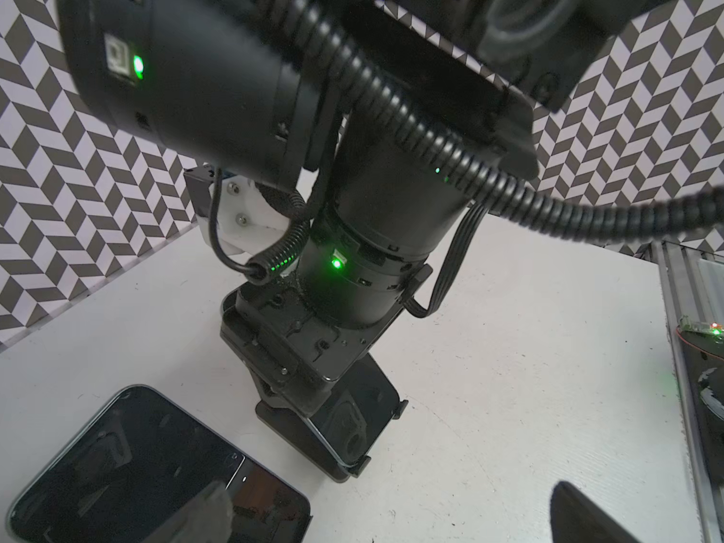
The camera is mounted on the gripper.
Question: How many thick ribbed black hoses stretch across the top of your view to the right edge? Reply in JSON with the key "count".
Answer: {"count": 1}

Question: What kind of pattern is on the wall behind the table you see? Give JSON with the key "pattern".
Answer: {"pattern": "zigzag chevron"}

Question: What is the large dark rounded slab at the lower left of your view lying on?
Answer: It is lying on the white tabletop.

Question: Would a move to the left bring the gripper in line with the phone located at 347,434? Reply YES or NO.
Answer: YES

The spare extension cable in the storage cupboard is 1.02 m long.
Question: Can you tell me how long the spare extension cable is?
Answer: The spare extension cable is 1.02 m long.

